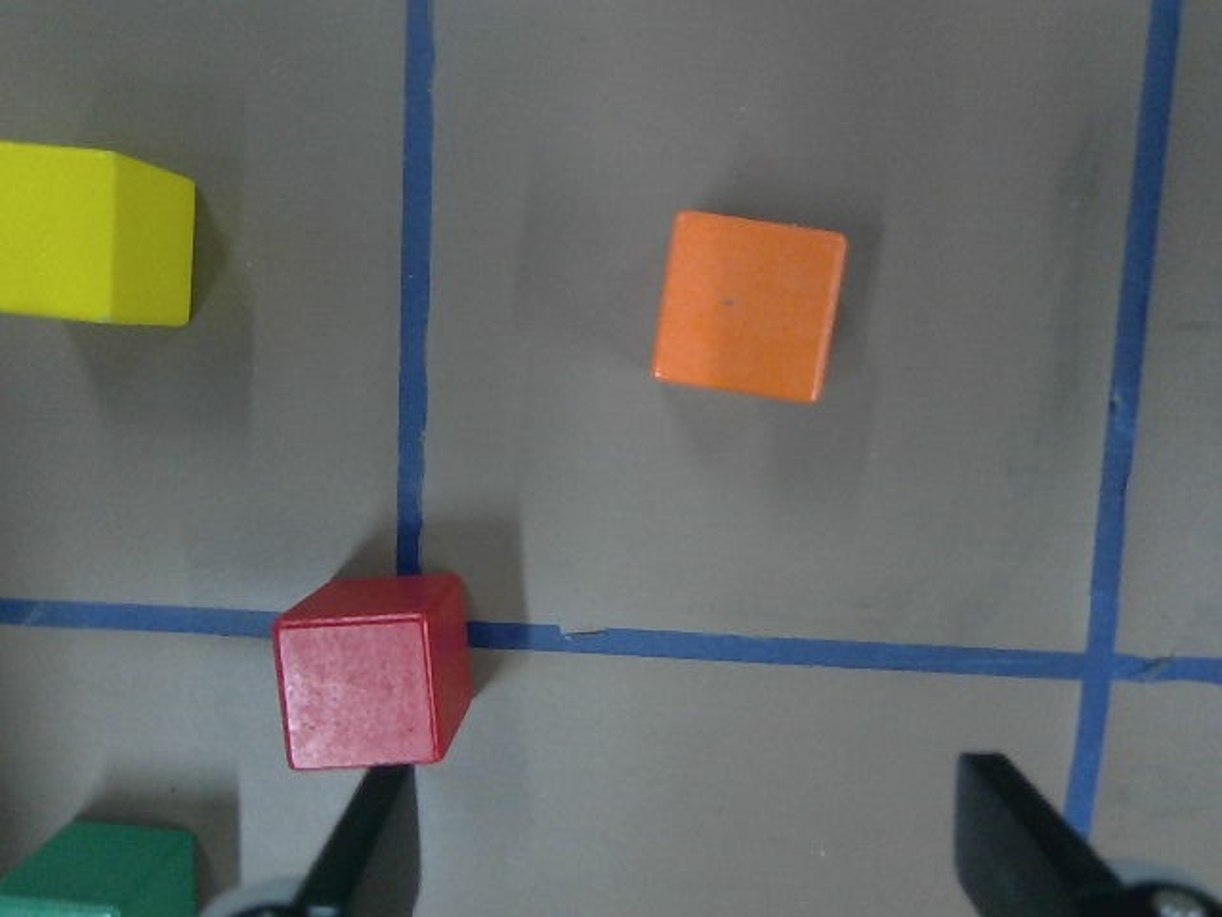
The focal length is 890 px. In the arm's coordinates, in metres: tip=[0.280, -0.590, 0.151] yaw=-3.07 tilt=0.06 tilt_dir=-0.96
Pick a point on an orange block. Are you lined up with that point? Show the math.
Orange block: pixel (753, 287)
Where the gripper would land: (665, 601)
Error right in the image ≈ 0.025 m
Error up in the image ≈ 0.100 m
Image right, in the arm's axes = (cos(yaw), sin(yaw)) = (cos(-3.07), sin(-3.07)) = (-0.997, -0.072)
Image up, in the arm's axes = (-sin(yaw), cos(yaw)) = (0.072, -0.997)
Move = error right × image right + error up × image up = 0.025 × (-0.997, -0.072) + 0.100 × (0.072, -0.997) = (-0.018, -0.102) m
New position = tip + move = (0.280, -0.590) + (-0.018, -0.102) = (0.262, -0.692) m
Distance to move = √((-0.018)² + (-0.102)²) = 0.104 m
Lined up (within 0.02 m)? 0.104 ≥ 0.02, so no
